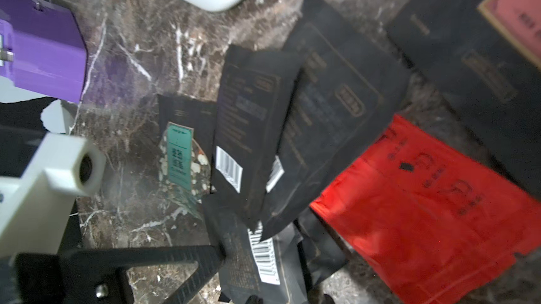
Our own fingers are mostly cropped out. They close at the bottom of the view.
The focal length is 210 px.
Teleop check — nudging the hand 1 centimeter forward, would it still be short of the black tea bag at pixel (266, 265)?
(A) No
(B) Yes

(B) Yes

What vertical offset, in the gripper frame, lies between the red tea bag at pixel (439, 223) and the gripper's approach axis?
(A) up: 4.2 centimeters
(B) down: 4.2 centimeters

(A) up: 4.2 centimeters

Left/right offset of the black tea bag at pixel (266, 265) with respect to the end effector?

Left: 1.3 centimeters.

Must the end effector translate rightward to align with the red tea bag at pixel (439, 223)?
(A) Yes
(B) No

(A) Yes

